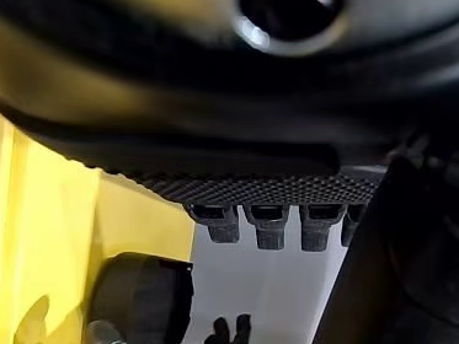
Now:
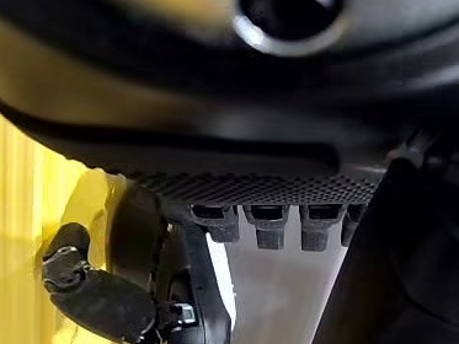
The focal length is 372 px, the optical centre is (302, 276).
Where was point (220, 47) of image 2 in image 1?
on the gripper
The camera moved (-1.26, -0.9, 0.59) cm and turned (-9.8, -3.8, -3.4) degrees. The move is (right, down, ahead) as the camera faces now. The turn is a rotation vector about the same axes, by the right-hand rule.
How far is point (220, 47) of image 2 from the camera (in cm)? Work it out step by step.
Same point in image 1: it moves with the camera, so can't triangulate
Depth ≈ 4.4 cm
